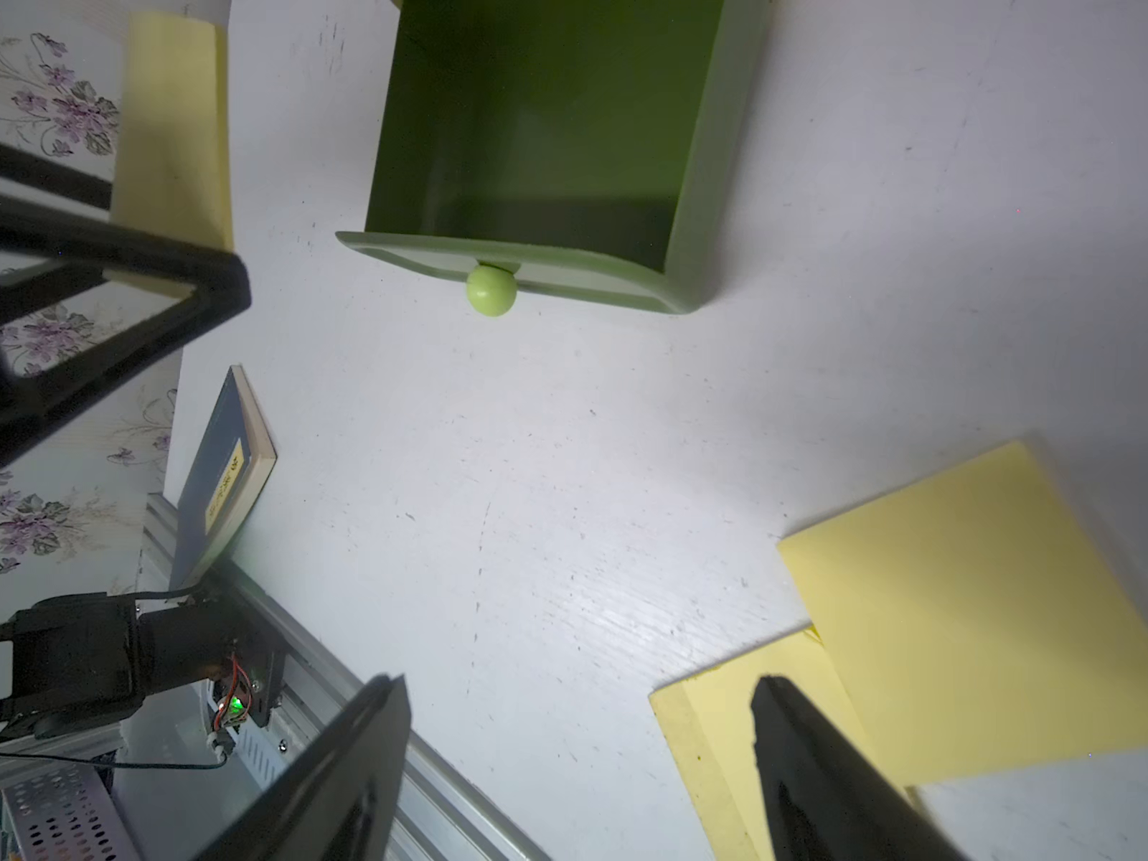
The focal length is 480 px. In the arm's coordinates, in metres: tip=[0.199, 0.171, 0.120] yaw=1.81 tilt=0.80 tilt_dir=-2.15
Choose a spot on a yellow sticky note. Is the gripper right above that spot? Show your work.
Yellow sticky note: pixel (997, 656)
Where the gripper would land: (742, 591)
Gap right in the picture ~ 0.075 m
Gap up in the picture ~ -0.007 m
Picture right, in the arm's axes = (cos(yaw), sin(yaw)) = (cos(1.81), sin(1.81)) = (-0.237, 0.972)
Picture up, in the arm's axes = (-sin(yaw), cos(yaw)) = (-0.972, -0.237)
Move = gap right * picture right + gap up * picture up = 0.075 * (-0.237, 0.972) + (-0.007) * (-0.972, -0.237) = (-0.011, 0.075) m
Goal = tip + move = (0.199, 0.171) + (-0.011, 0.075) = (0.188, 0.246) m
Length of the move = sqrt((-0.011)**2 + 0.075**2) = 0.076 m
Lined up (within 0.02 m)? 0.076 >= 0.02, so no
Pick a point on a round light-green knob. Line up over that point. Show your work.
Round light-green knob: pixel (490, 285)
Where the gripper would land: (742, 591)
Gap right in the picture ~ -0.095 m
Gap up in the picture ~ 0.121 m
Picture right, in the arm's axes = (cos(yaw), sin(yaw)) = (cos(1.81), sin(1.81)) = (-0.237, 0.972)
Picture up, in the arm's axes = (-sin(yaw), cos(yaw)) = (-0.972, -0.237)
Move = gap right * picture right + gap up * picture up = -0.095 * (-0.237, 0.972) + 0.121 * (-0.972, -0.237) = (-0.095, -0.121) m
Goal = tip + move = (0.199, 0.171) + (-0.095, -0.121) = (0.104, 0.050) m
Length of the move = sqrt((-0.095)**2 + (-0.121)**2) = 0.154 m
Already lined up (within 0.02 m)? 0.154 >= 0.02, so no
